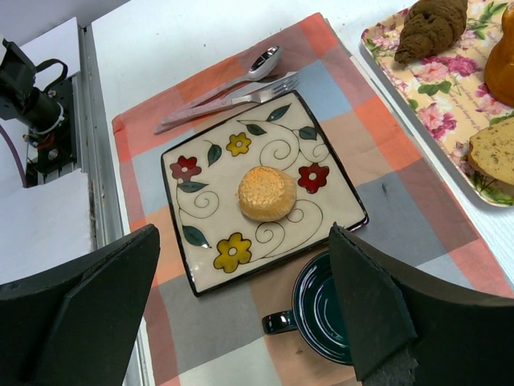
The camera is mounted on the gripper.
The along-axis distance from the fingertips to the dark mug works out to 0.006 m.
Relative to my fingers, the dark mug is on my right.
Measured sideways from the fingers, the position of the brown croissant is 0.216 m right.
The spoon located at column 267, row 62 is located 0.372 m from the end effector's fingertips.
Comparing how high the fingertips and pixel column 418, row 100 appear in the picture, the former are lower.
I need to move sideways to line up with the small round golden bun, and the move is 0.016 m right.
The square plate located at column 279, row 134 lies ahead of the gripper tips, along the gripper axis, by 0.241 m.
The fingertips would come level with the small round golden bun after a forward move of 0.138 m.
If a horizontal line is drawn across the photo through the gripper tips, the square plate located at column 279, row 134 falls above it.
